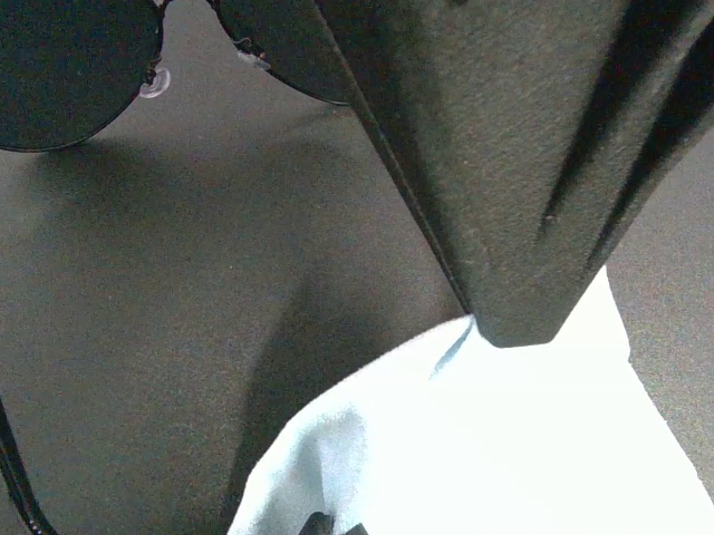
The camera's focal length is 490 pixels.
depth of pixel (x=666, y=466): 12 cm.
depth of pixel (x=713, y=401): 14 cm.
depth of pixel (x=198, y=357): 12 cm.
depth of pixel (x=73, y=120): 13 cm.
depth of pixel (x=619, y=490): 12 cm.
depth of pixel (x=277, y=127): 15 cm.
